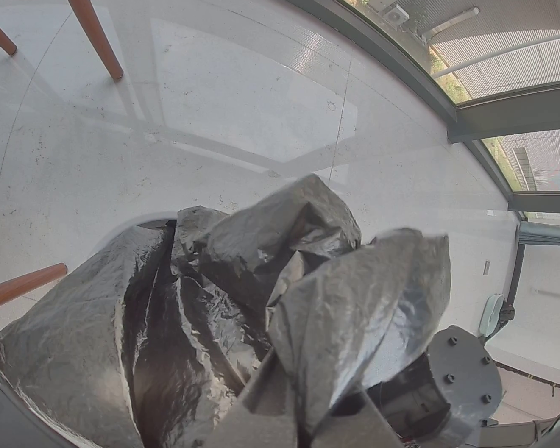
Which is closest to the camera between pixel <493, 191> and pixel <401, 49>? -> pixel <401, 49>
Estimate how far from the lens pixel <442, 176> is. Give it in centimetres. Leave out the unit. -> 85.4
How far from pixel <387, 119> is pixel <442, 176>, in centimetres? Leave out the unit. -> 42.8
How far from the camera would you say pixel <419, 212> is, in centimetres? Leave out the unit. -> 79.8
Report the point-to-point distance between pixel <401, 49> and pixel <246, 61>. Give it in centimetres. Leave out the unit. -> 58.7
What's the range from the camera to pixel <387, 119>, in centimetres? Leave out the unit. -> 69.5
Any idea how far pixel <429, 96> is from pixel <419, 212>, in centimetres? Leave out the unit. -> 49.7
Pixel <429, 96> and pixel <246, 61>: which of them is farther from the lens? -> pixel <429, 96>
